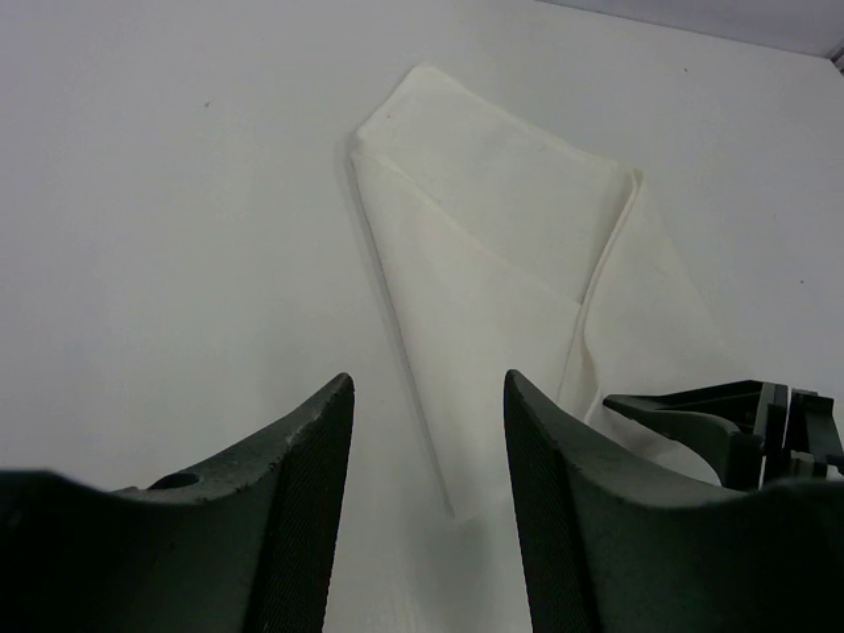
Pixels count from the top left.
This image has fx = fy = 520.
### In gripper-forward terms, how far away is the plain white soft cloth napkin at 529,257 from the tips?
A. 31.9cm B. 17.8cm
B.

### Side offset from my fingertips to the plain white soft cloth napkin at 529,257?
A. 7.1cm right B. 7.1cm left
A.

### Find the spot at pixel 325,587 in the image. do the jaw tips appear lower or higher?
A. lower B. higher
B.

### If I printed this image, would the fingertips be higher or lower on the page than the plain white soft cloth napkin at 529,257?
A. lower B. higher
A.

